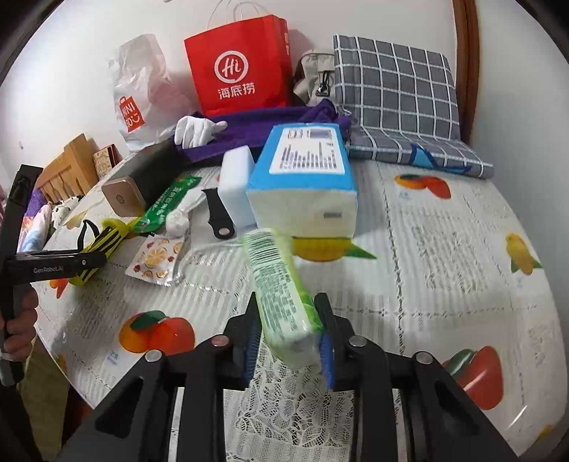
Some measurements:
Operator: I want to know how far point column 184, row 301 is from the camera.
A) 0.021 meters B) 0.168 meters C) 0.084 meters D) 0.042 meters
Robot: B
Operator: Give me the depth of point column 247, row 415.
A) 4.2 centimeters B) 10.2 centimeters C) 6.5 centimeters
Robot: B
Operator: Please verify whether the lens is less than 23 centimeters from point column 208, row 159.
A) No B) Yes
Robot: A
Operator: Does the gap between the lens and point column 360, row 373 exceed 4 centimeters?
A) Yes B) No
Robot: A
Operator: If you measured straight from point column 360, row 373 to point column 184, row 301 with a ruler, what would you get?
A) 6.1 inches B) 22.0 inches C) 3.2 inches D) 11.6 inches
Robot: A
